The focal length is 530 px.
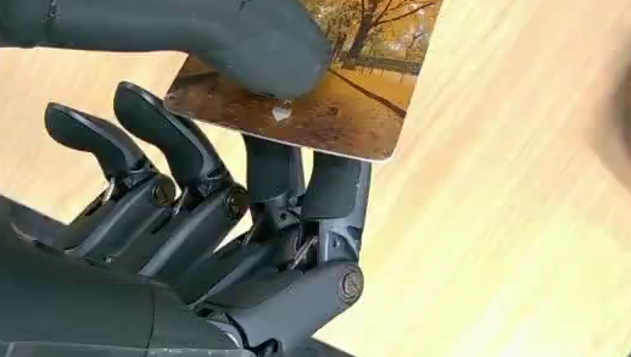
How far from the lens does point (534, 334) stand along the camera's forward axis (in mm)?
420

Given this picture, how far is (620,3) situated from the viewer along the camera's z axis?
13.26 inches

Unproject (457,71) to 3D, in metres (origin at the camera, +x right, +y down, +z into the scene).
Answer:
(0.086, -0.065, 0.319)

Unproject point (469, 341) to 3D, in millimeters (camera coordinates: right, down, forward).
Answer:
(118, 125, 402)

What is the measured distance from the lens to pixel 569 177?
0.38 meters

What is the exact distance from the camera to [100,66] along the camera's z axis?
0.25 metres

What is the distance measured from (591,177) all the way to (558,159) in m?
0.04

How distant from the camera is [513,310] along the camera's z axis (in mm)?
405

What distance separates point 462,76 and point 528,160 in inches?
3.29

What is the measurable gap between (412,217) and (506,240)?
8.2cm

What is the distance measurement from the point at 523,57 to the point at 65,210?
282mm

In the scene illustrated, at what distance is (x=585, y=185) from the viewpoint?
382mm

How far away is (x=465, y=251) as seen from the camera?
37.1 cm

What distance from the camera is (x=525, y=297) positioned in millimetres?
403

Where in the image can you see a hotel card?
[336,20]
